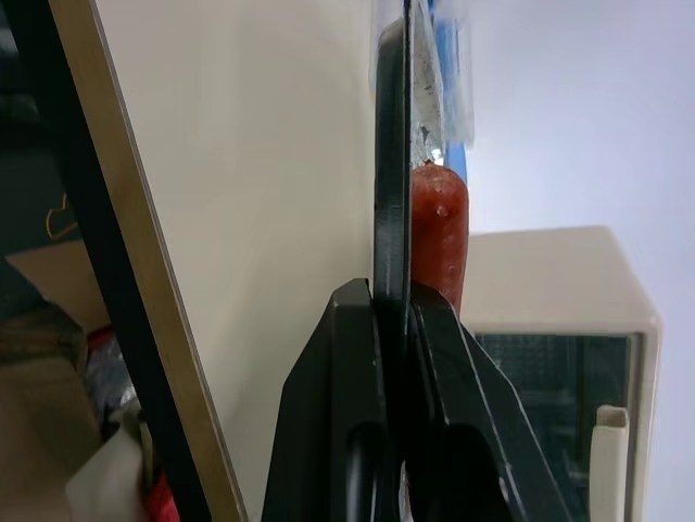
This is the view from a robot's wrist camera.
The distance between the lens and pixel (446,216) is 10.0 centimetres.
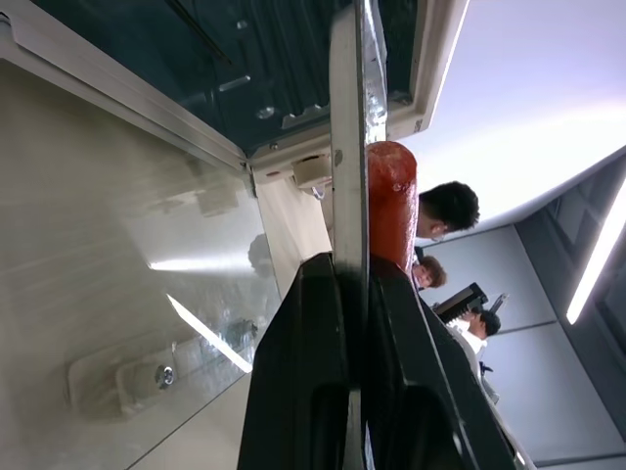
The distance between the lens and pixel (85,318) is 15.3 centimetres.
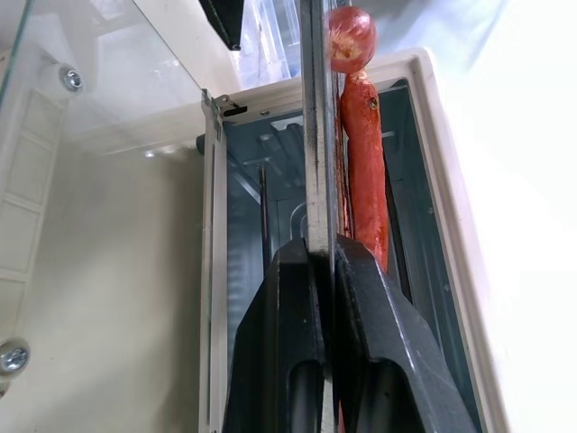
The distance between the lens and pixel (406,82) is 25.4 centimetres.
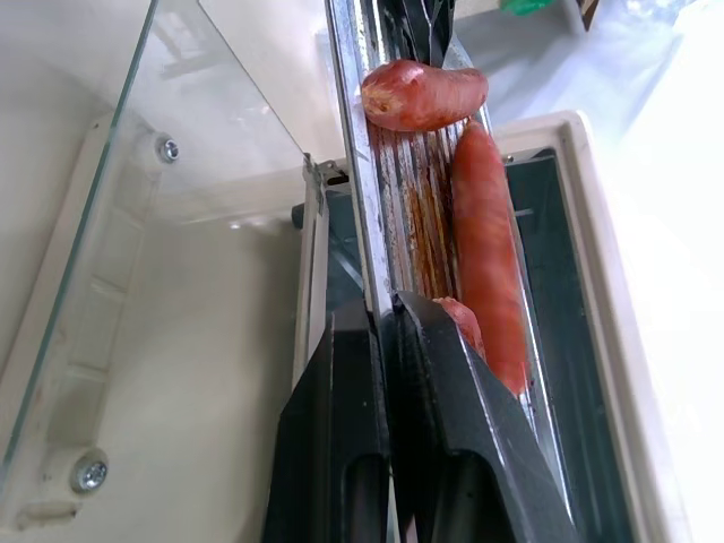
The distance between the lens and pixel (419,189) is 13.2 centimetres.
